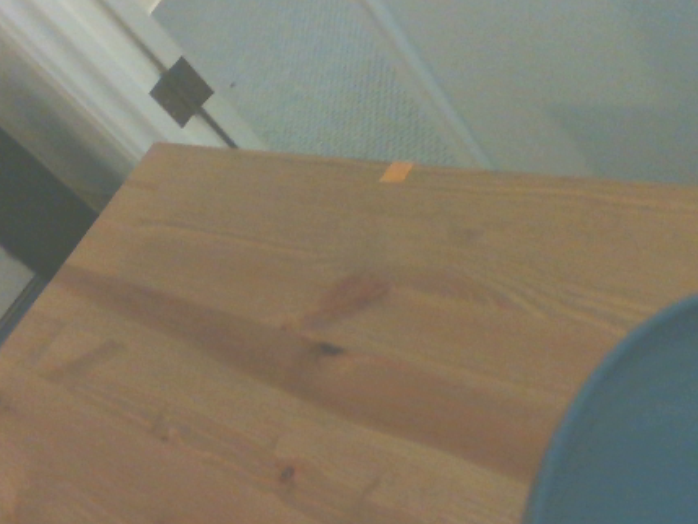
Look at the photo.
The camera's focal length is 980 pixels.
1. Point (461, 93) is how far from the camera?
113.3cm
2. Does the camera see point (186, 64) at a greater distance than point (697, 90)? (yes/no)
Yes
3. Can you see whether point (5, 459) or point (404, 106) is farther from the camera?
Point (404, 106)
4. the depth at point (15, 466)?
68.6cm
5. Quick one: depth of point (13, 381)?
75.5cm
